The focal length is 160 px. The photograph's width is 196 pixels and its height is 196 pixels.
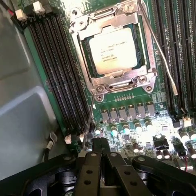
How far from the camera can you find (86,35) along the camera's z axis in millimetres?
160

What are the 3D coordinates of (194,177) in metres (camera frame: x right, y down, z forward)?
(0.049, 0.041, 0.085)

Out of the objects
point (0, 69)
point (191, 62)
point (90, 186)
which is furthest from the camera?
point (191, 62)

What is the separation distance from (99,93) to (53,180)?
10.9cm

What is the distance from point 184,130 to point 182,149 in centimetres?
2.2

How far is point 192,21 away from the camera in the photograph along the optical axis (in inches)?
5.84

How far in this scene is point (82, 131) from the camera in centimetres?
19.9

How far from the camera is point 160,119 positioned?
18.9 cm

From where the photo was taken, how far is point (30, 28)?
0.166 meters

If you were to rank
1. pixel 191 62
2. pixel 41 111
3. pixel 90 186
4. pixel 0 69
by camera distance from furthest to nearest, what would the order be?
pixel 41 111 > pixel 191 62 > pixel 0 69 > pixel 90 186

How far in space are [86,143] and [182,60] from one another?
14.4 centimetres

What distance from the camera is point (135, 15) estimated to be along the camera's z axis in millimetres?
148

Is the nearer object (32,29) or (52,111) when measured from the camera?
(32,29)

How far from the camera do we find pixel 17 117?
0.145 m

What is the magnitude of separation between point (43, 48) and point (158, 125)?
0.522ft

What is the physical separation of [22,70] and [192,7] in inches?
6.70

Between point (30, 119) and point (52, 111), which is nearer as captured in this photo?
point (30, 119)

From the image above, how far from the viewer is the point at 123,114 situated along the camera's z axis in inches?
7.29

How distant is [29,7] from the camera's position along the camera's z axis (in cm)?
14.7

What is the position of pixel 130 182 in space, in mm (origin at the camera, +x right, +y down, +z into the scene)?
(16, 40, 77)

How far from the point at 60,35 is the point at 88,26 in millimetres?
31

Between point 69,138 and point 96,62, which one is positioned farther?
point 69,138

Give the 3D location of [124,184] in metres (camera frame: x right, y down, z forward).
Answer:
(0.012, 0.040, 0.074)
